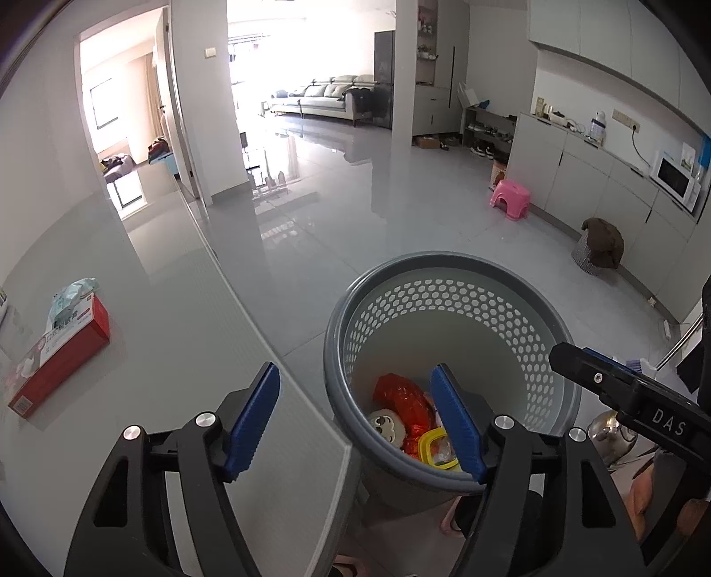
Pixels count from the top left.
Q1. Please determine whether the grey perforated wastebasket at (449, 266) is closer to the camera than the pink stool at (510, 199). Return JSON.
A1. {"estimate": true}

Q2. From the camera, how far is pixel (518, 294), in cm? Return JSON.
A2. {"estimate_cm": 29.0}

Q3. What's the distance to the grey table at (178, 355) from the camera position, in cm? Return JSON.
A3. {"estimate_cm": 19.6}

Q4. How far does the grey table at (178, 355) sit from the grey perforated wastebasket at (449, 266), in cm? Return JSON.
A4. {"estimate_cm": 30.8}

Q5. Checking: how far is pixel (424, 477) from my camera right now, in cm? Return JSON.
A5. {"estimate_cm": 15.2}

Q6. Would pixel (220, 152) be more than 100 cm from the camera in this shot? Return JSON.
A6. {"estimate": true}

